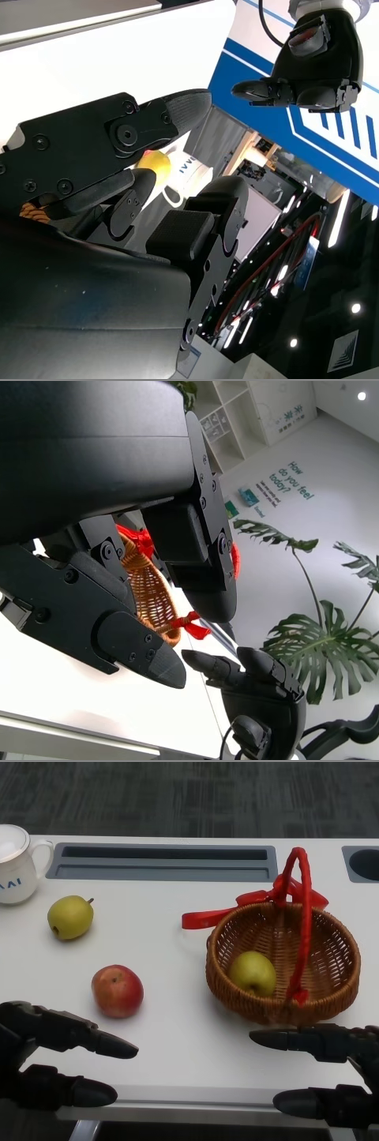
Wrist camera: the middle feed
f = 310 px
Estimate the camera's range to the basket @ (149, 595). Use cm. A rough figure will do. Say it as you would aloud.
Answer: Fifty centimetres
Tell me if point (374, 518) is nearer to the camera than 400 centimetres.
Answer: Yes
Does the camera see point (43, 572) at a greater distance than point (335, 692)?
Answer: No
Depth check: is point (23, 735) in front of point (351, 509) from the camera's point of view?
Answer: Yes
